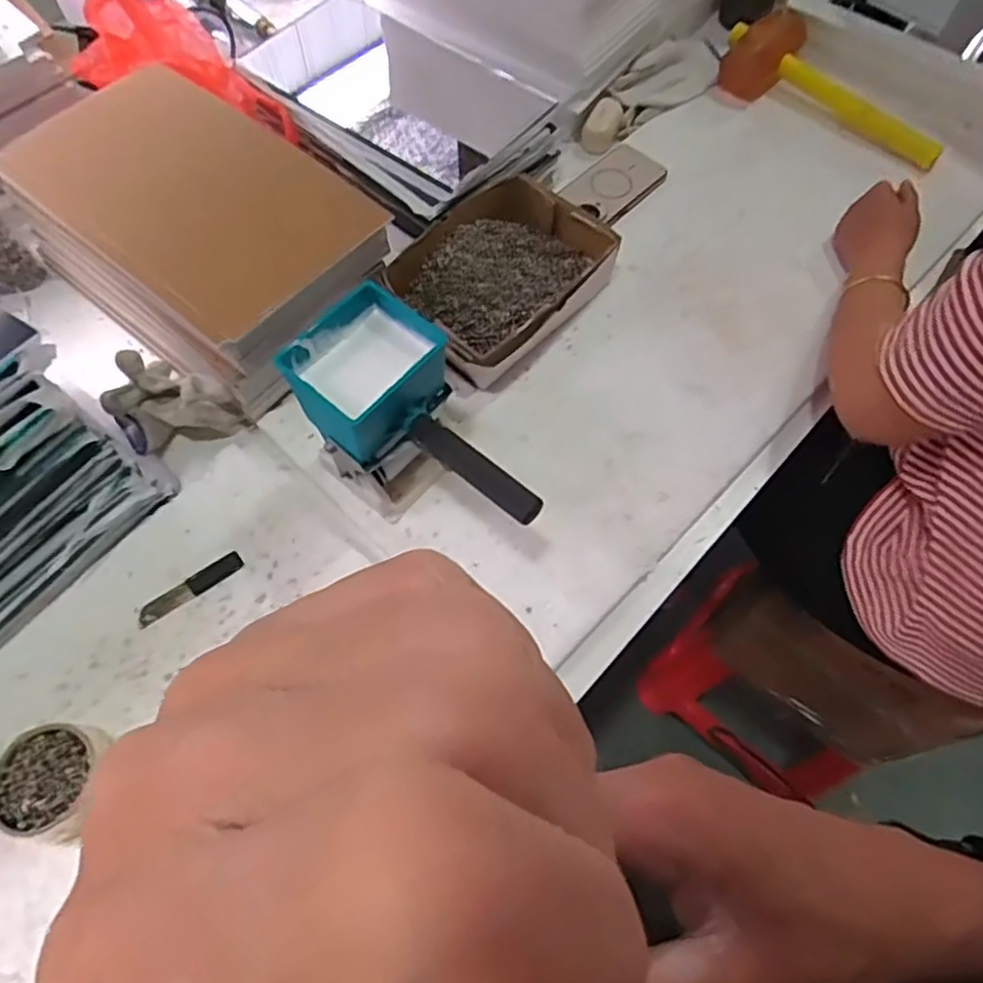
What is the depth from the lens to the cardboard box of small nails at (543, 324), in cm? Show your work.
Edges: (447, 362), (607, 226)
True span across the line of sight: about 23.2 cm
Span in the image = sqrt((607 - 447)^2 + (362 - 226)^2) = 210 px
Focal length: about 700 px
Distance from the camera = focal length * true span / span in the image = 700 * 23.2 / 210 = 77.3 cm
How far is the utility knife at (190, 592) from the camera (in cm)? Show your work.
Edges: (138, 621), (240, 557)
True span across the line of sight: about 11.3 cm
Span in the image = sqrt((240 - 138)^2 + (621 - 557)^2) = 120 px
Distance from the camera = focal length * true span / span in the image = 700 * 11.3 / 120 = 65.9 cm
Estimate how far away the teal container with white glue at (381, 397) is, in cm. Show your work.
Edges: (312, 424), (431, 322)
True span across the line of sight: about 13.3 cm
Span in the image = sqrt((431 - 312)^2 + (424 - 322)^2) = 157 px
Distance from the camera = focal length * true span / span in the image = 700 * 13.3 / 157 = 59.3 cm
